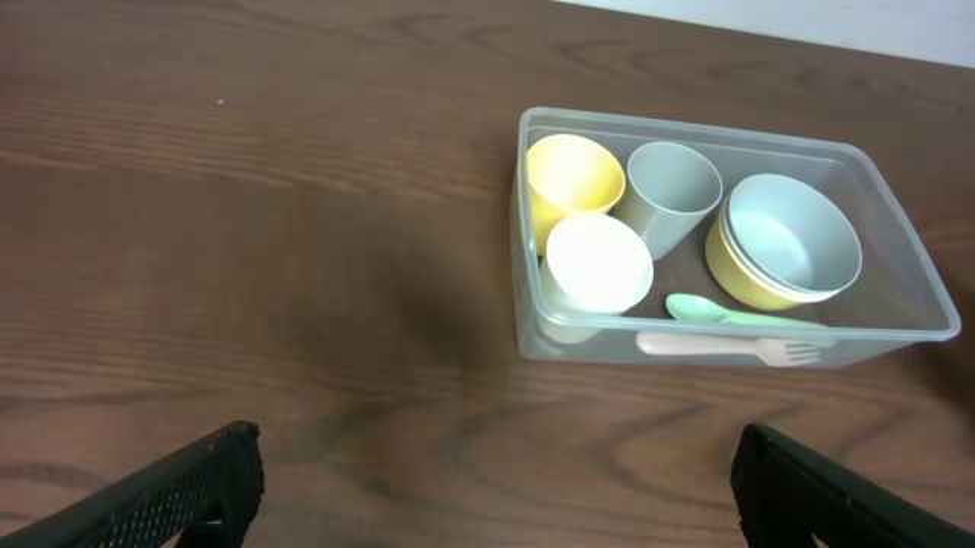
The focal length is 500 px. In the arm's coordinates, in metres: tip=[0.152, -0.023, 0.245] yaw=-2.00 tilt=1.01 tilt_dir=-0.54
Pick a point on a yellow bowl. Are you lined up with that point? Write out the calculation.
Yellow bowl: pixel (747, 288)
Where the gripper would land if lowered straight down: (416, 540)
Error right in the picture ≈ 0.256 m
Error up in the picture ≈ 0.188 m
Picture right, in the arm's axes = (cos(yaw), sin(yaw)) = (cos(-2.00), sin(-2.00)) = (-0.416, -0.909)
Picture up, in the arm's axes = (-sin(yaw), cos(yaw)) = (0.909, -0.416)
Move = error right × picture right + error up × picture up = 0.256 × (-0.416, -0.909) + 0.188 × (0.909, -0.416) = (0.064, -0.311) m
Goal = tip + move = (0.152, -0.023) + (0.064, -0.311) = (0.216, -0.334) m
Distance to move = √(0.064² + (-0.311)²) = 0.318 m
Lined up (within 0.02 m)? 0.318 ≥ 0.02, so no
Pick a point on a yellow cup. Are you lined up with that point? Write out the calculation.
Yellow cup: pixel (576, 177)
Where the gripper would land if lowered straight down: (416, 540)
Error right in the picture ≈ 0.106 m
Error up in the picture ≈ 0.264 m
Picture right, in the arm's axes = (cos(yaw), sin(yaw)) = (cos(-2.00), sin(-2.00)) = (-0.416, -0.909)
Picture up, in the arm's axes = (-sin(yaw), cos(yaw)) = (0.909, -0.416)
Move = error right × picture right + error up × picture up = 0.106 × (-0.416, -0.909) + 0.264 × (0.909, -0.416) = (0.196, -0.206) m
Goal = tip + move = (0.152, -0.023) + (0.196, -0.206) = (0.348, -0.229) m
Distance to move = √(0.196² + (-0.206)²) = 0.284 m
Lined up (within 0.02 m)? 0.284 ≥ 0.02, so no
